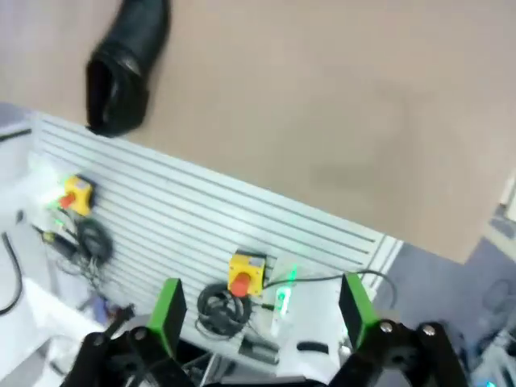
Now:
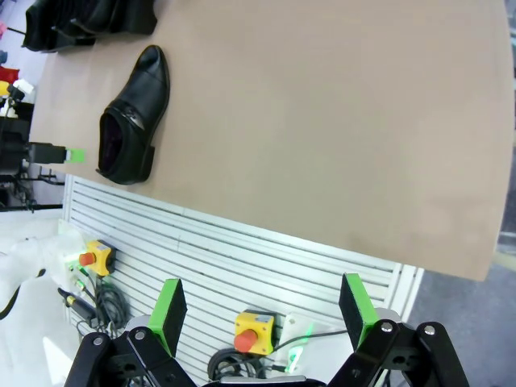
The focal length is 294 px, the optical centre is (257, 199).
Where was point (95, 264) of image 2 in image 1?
[75, 204]
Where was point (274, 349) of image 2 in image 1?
[263, 287]
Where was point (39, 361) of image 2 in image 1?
[21, 302]
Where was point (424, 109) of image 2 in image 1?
[452, 102]
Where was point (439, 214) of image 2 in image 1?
[441, 202]
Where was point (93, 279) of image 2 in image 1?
[71, 216]
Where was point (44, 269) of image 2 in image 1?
[21, 213]
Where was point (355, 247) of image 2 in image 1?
[361, 219]
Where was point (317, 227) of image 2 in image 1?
[327, 197]
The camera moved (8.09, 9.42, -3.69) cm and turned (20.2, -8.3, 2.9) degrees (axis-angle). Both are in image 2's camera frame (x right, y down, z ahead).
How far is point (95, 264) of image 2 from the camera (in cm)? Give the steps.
Match in image 1: (75, 204)
Lens distortion: too large to triangulate
Depth ≈ 72.0 cm
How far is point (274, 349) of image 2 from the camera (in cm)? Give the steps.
Match in image 1: (263, 287)
Lens distortion: too large to triangulate
Depth ≈ 57.6 cm
